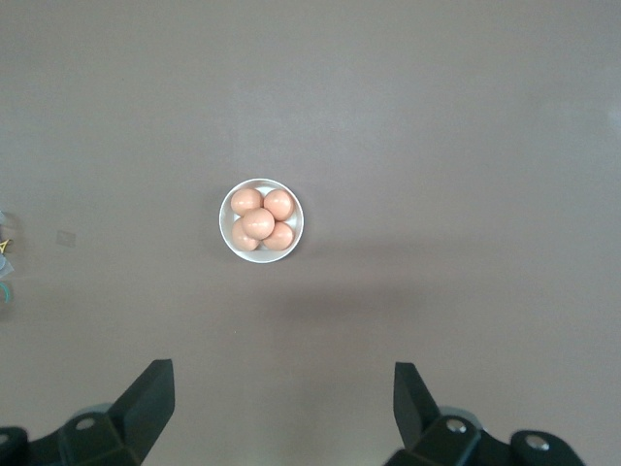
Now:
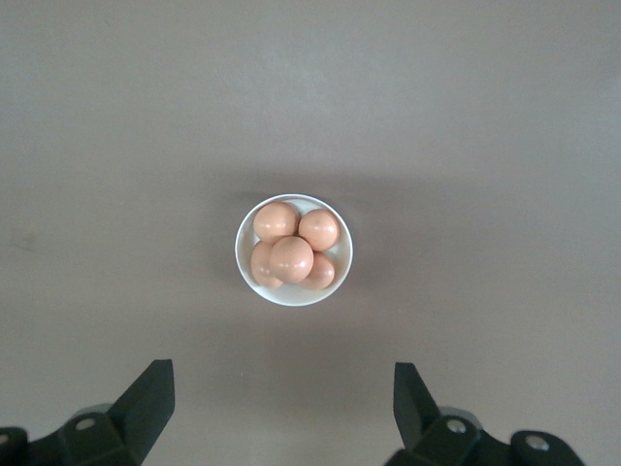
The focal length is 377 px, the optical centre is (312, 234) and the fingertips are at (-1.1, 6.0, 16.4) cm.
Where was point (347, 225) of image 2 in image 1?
[300, 202]
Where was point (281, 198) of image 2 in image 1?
[251, 183]
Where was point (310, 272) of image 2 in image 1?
[273, 232]
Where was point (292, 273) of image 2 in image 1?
[258, 230]
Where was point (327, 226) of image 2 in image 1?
[283, 200]
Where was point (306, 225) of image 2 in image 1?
[268, 200]
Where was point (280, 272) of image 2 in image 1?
[250, 231]
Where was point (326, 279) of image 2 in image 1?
[286, 239]
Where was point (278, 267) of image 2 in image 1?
[249, 228]
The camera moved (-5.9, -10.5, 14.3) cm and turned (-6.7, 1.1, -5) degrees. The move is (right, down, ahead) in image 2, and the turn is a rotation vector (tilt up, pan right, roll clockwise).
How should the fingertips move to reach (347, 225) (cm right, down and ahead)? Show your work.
Match in image 1: (300, 202)
Lens distortion: small
Corrected for the turn = (300, 202) rotated by (6.7, -1.1, 5) degrees = (297, 156)
Parallax in y = 156 - 225 = -69 px
Pixels from centre = 156 - 234 = -78 px
Depth = (focal length · move down - pixels from centre · move ahead) / parallax = (377 · (-10.5) - (-78) · 14.3) / (-69) = (-3958.5 - (-1115.4)) / (-69) = -2843.1 / (-69) = 41.2 cm
Right of the camera = (x - centre x) · depth / focal length = (347 - 312) · 41.2 / 377 = 3.8 cm
Down from the camera = (y - centre y) · depth / focal length = (225 - 234) · 41.2 / 377 = -1.0 cm
Offset = (right, down, depth) - fingertips = (3.8, -1.0, 41.2) - (-1.1, 6.0, 16.4) = (4.9, -7.0, 24.8) cm
Between the fingers? no
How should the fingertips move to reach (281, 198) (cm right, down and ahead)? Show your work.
Match in image 1: (251, 183)
Lens distortion: small
Corrected for the turn = (251, 183) rotated by (6.7, -1.1, 5) degrees = (249, 131)
Parallax in y = 131 - 198 = -67 px
Pixels from centre = 131 - 234 = -103 px
Depth = (focal length · move down - pixels from centre · move ahead) / parallax = (377 · (-10.5) - (-103) · 14.3) / (-67) = (-3958.5 - (-1472.9)) / (-67) = -2485.6 / (-67) = 37.1 cm
Right of the camera = (x - centre x) · depth / focal length = (281 - 312) · 37.1 / 377 = -3.1 cm
Down from the camera = (y - centre y) · depth / focal length = (198 - 234) · 37.1 / 377 = -3.5 cm
Offset = (right, down, depth) - fingertips = (-3.1, -3.5, 37.1) - (-1.1, 6.0, 16.4) = (-2.0, -9.5, 20.7) cm
Between the fingers? no
